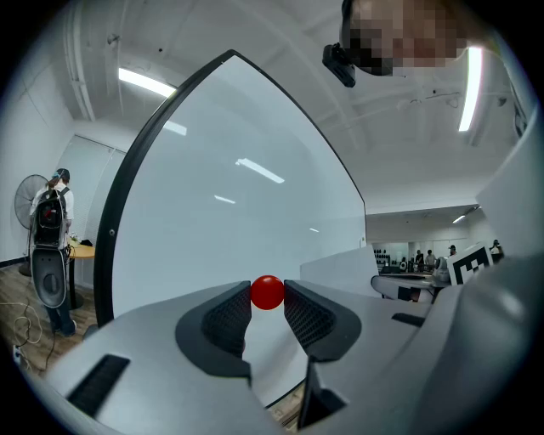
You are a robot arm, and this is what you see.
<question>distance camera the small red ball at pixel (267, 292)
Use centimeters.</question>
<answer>9.8 centimetres, roughly.</answer>
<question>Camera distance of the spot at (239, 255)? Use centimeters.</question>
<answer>I'd say 16.0 centimetres.</answer>
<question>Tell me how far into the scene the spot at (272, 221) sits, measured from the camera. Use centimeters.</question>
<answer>Depth: 20.4 centimetres.</answer>
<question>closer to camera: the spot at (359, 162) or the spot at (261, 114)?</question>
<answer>Should be the spot at (261, 114).</answer>
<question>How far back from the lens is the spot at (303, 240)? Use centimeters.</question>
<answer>25.7 centimetres.</answer>
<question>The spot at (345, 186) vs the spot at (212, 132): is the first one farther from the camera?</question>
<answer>Yes</answer>
